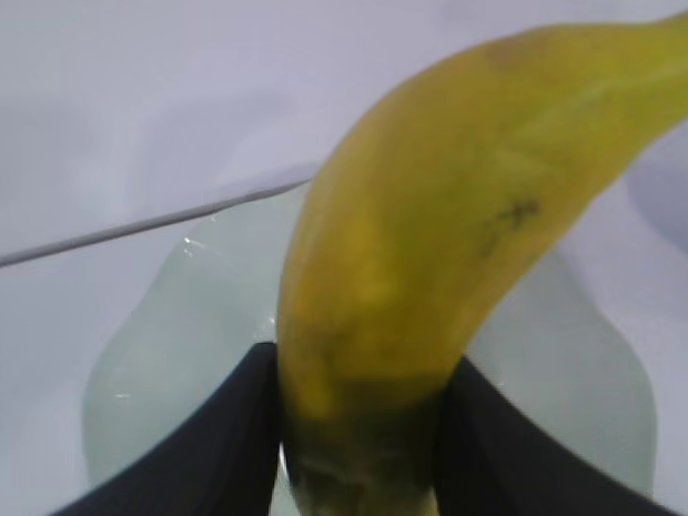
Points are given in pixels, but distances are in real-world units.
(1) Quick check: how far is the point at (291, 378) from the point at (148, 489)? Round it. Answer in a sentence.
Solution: The direct distance between the point at (291, 378) and the point at (148, 489) works out to 3cm.
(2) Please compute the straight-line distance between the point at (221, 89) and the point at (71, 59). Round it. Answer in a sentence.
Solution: The actual distance between the point at (221, 89) and the point at (71, 59) is close to 9cm.
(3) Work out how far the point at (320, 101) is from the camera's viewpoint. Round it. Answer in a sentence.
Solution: From where the picture was taken, the point at (320, 101) is about 31cm away.
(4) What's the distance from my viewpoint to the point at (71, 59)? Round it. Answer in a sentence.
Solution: The picture puts the point at (71, 59) at a depth of 32cm.
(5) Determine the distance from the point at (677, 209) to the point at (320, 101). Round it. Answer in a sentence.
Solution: The estimated distance from the point at (320, 101) to the point at (677, 209) is 20cm.
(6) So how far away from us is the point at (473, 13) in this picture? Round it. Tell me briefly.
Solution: The point at (473, 13) appears at a camera distance of 33cm.
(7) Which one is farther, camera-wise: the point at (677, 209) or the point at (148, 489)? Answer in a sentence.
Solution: Between the point at (677, 209) and the point at (148, 489), the more distant from the lens is the point at (677, 209).
